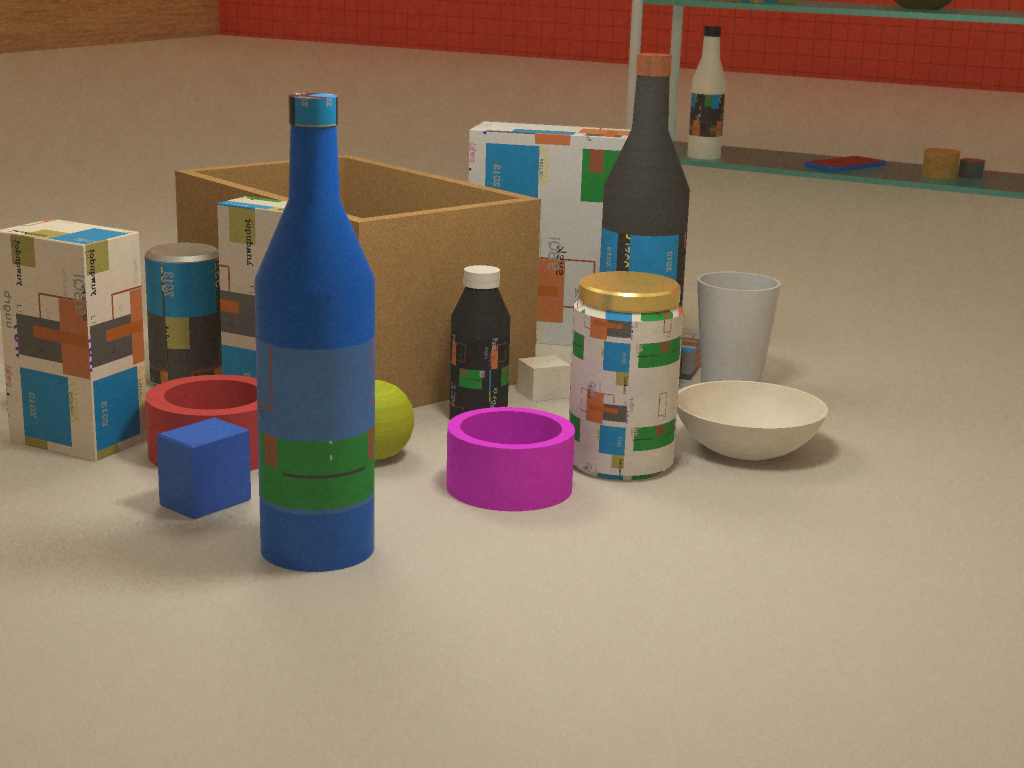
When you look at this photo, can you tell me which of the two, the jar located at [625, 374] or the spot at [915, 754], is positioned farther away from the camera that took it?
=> The jar located at [625, 374].
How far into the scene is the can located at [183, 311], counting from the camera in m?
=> 1.29 meters.
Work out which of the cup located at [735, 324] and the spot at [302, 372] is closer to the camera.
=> The spot at [302, 372].
